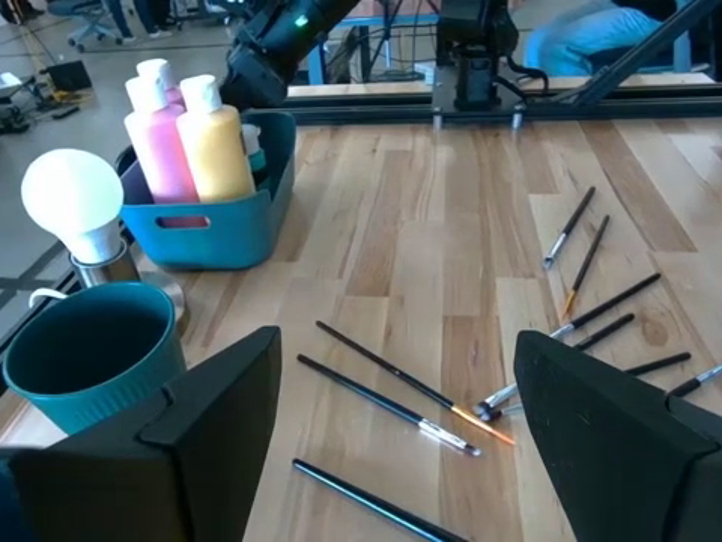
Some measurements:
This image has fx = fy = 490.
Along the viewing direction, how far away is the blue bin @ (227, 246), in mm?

I'd estimate 427mm.

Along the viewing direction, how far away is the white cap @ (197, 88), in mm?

I'd estimate 371mm.

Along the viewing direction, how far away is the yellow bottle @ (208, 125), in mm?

I'd estimate 378mm.

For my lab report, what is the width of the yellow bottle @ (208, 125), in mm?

My estimate is 45mm.

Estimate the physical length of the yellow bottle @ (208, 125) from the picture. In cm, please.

That's around 9.7cm.

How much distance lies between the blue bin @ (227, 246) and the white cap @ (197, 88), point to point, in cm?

Just about 13.1cm.

